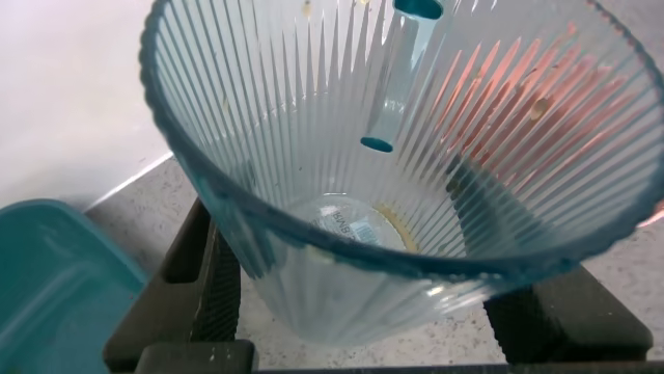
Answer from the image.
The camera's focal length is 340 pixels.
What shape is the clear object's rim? Round
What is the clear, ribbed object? It is a translucent plastic cup with ribbed sides.
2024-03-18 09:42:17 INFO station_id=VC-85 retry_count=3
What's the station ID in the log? VC-85
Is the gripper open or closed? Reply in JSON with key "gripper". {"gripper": "open"}
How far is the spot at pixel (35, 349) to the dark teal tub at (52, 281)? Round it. 2 inches
